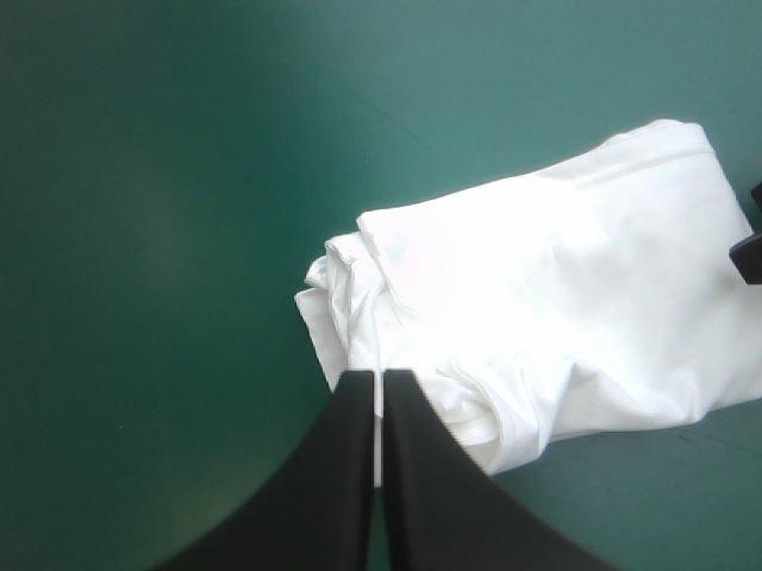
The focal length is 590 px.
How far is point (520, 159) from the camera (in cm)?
40.9
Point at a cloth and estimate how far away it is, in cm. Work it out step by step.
Position in the image: (564, 300)
Endpoints: (496, 181), (576, 434)
Apparent size = √((576 - 496)² + (434 - 181)²) = 265 px
Actual size ≈ 16.4 cm
Depth = focal length · actual size / apparent size = 590 · 16.4 / 265 = 36.5 cm
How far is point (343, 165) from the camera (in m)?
0.437
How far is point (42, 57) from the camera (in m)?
0.523
